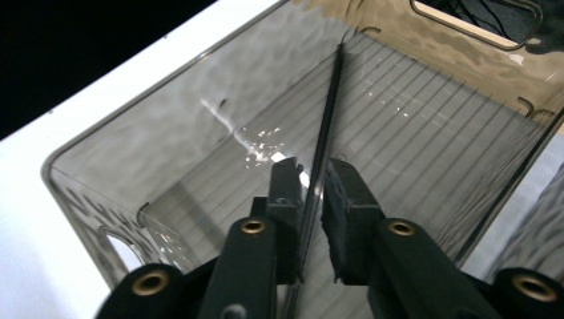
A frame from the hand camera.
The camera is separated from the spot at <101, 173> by 6.2 inches.
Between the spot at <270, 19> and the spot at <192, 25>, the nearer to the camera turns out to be the spot at <270, 19>.
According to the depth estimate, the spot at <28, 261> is 7.6 inches from the camera.
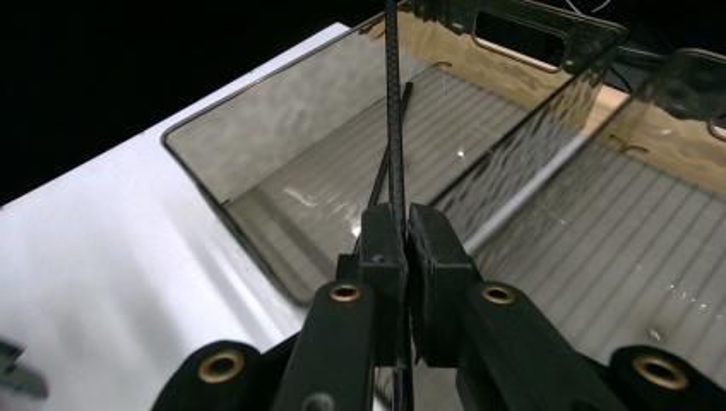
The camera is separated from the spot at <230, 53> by 18.6 inches.
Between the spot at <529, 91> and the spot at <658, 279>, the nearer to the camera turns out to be the spot at <658, 279>.
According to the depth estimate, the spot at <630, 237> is 8.9 inches from the camera.
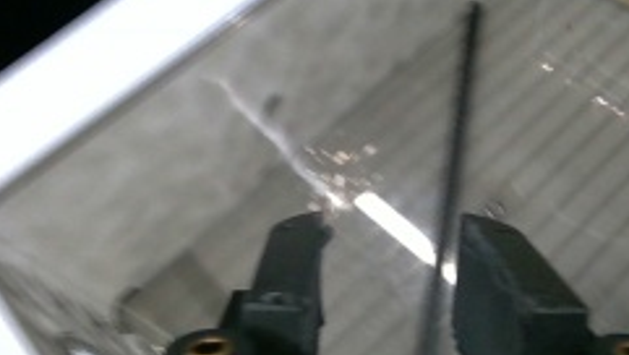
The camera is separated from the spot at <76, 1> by 13.2 inches.
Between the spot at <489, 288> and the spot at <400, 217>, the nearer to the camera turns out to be the spot at <489, 288>.
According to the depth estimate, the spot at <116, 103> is 6.4 inches from the camera.
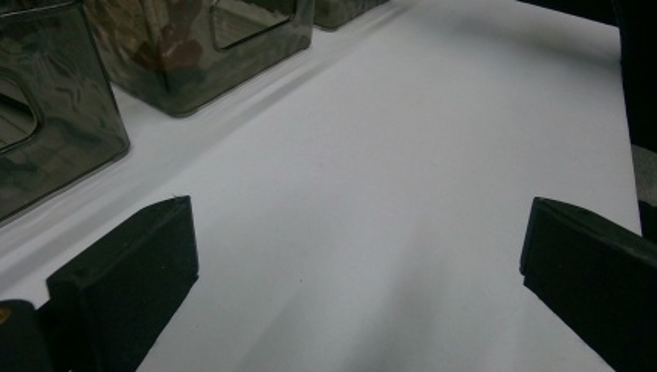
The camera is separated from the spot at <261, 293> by 5.4 inches.
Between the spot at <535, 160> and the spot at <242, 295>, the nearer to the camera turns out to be the spot at <242, 295>.
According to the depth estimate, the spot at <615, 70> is 13.5 inches from the camera.
